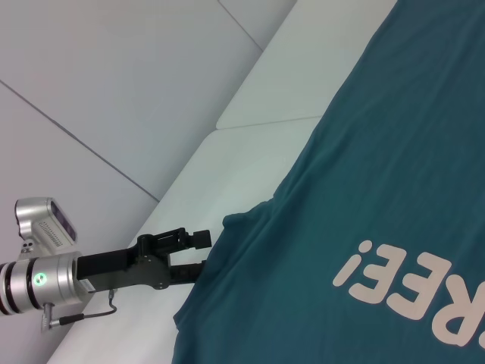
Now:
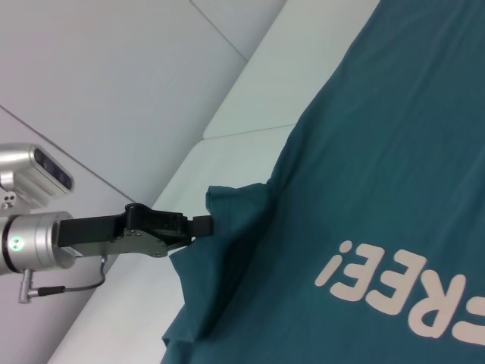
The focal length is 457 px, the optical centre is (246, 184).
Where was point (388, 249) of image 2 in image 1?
[410, 251]
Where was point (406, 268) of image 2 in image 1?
[430, 271]
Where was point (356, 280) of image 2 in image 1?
[376, 281]
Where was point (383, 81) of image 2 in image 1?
[407, 76]
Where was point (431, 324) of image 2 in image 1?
[456, 332]
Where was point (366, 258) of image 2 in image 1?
[387, 260]
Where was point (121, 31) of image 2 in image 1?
[136, 18]
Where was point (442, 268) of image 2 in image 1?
[469, 273]
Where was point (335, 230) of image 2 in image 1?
[354, 229]
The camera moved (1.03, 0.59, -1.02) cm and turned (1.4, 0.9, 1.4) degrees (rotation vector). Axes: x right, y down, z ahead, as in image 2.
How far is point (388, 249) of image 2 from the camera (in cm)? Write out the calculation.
Same point in image 1: (410, 251)
Lens distortion: small
Without the rotation = (410, 251) rotated by (-1.4, -0.9, -1.4) degrees = (404, 258)
Disparity in x = 404 − 388 = 16 px
Pixels from centre = 404 − 246 = 158 px
Depth = (focal length × move right − pixels from centre × move ahead) / disparity = (457 × 1.03 − 158 × (-1.02)) / 16 = (470.71 − (-161.16)) / 16 = 631.87 / 16 = 39.5 cm
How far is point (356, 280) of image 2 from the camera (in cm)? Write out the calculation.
Same point in image 1: (376, 281)
Lens distortion: small
Without the rotation = (376, 281) rotated by (-1.4, -0.9, -1.4) degrees = (371, 289)
Disparity in x = 371 − 356 = 15 px
Pixels from centre = 371 − 246 = 125 px
Depth = (focal length × move right − pixels from centre × move ahead) / disparity = (457 × 1.03 − 125 × (-1.02)) / 15 = (470.71 − (-127.5)) / 15 = 598.21 / 15 = 39.9 cm
